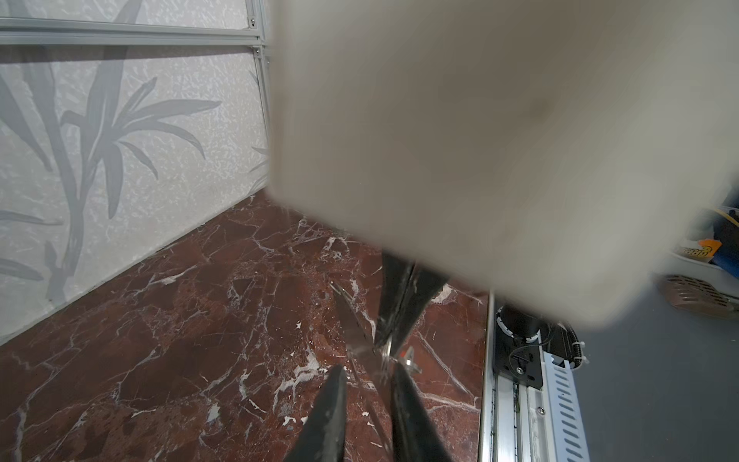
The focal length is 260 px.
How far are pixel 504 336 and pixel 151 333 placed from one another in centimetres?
60.1

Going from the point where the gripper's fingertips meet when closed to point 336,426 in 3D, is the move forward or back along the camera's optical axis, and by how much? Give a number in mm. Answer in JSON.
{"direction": "back", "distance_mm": 24}

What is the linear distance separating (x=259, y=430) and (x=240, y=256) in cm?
34.9

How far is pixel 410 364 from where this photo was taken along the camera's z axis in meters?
0.412

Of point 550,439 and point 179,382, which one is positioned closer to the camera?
point 550,439

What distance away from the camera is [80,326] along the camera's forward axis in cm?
43.8

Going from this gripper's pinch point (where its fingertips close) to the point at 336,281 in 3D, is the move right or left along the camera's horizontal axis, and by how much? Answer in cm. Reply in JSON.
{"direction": "left", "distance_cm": 6.7}

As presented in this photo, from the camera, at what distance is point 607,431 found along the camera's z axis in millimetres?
356

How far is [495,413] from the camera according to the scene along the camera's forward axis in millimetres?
370

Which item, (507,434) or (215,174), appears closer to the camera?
(507,434)

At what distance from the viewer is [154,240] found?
2.010 ft

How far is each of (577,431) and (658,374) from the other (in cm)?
20.6

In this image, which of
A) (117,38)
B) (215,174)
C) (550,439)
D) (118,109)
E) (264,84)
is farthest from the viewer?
(264,84)

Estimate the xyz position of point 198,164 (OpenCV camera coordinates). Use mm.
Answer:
(-442, -158, 673)

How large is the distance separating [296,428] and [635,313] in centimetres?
66.3

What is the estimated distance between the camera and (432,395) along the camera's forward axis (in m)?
0.383

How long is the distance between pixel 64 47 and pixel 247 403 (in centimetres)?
60.4

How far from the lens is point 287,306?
0.492 m

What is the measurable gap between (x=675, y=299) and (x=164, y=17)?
1195mm

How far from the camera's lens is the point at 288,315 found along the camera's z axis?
1.561 feet

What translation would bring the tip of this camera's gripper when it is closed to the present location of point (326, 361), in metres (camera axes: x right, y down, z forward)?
(-0.066, 0.145, 0.319)

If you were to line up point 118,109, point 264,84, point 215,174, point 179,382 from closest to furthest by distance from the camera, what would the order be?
point 179,382 → point 118,109 → point 215,174 → point 264,84

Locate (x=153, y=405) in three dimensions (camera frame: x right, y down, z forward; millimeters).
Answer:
(-293, 224, 354)

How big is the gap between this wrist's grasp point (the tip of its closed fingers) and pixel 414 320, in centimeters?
2.7

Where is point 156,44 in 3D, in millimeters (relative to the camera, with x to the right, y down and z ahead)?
(-413, -337, 505)

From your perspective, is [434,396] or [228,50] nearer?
[434,396]

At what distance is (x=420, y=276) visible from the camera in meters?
0.095
